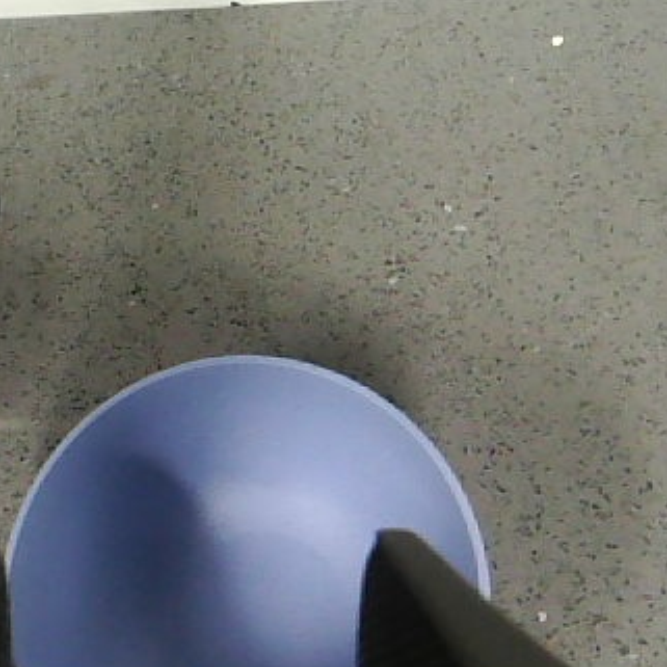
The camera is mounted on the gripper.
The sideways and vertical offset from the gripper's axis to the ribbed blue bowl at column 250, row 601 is 1.0 inches right and 5.7 inches down.
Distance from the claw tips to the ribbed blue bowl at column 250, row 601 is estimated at 10.1 inches.
